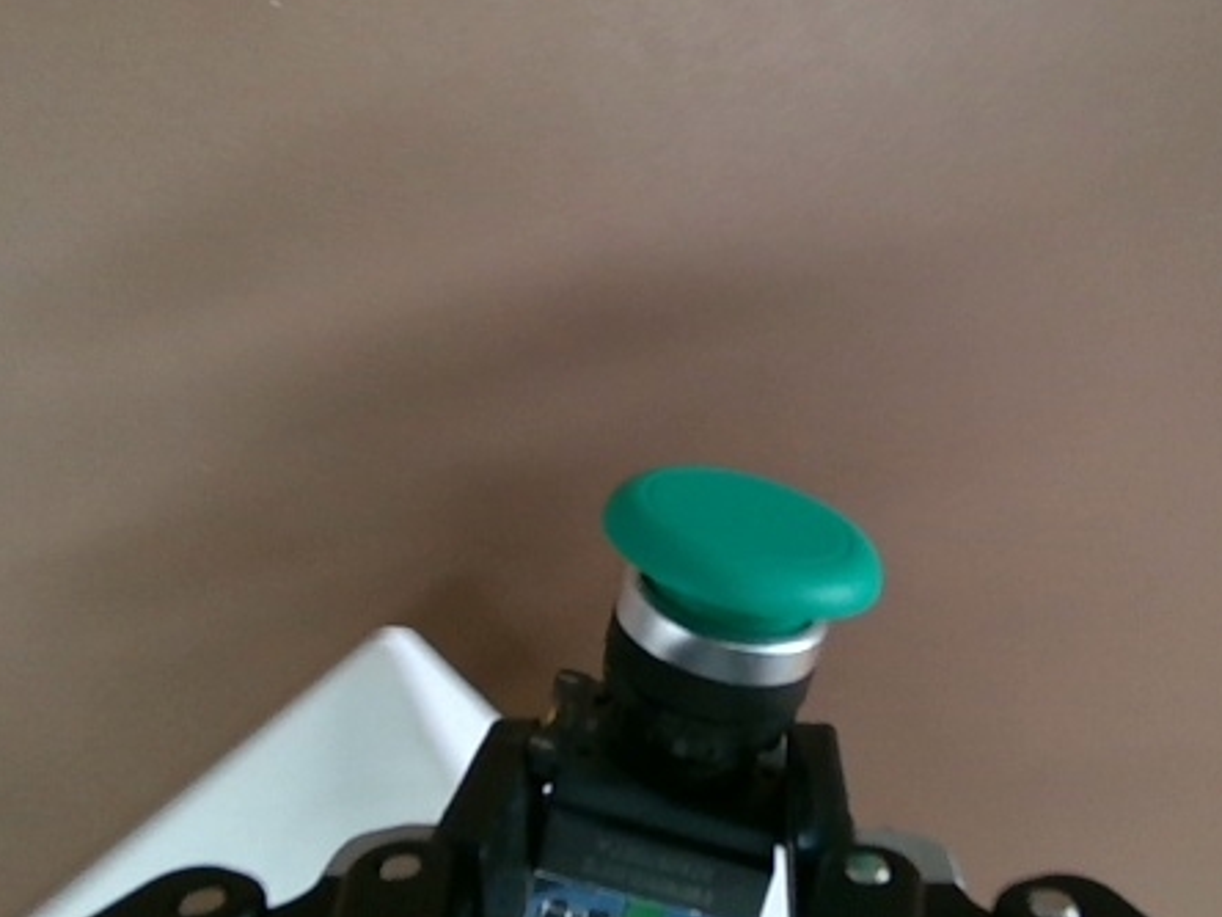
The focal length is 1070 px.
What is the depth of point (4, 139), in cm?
35.8
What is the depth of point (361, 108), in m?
0.362
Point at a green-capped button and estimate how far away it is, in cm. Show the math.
Position in the image: (747, 560)
Opposite edges: (606, 530), (881, 585)
Span in pixels = sqrt((881 - 606)^2 + (585 - 530)^2) = 280 px
Real span ≈ 3.7 cm
Distance = focal length * real span / span in pixels = 1070 * 3.7 / 280 = 14.1 cm
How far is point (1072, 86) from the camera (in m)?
0.372
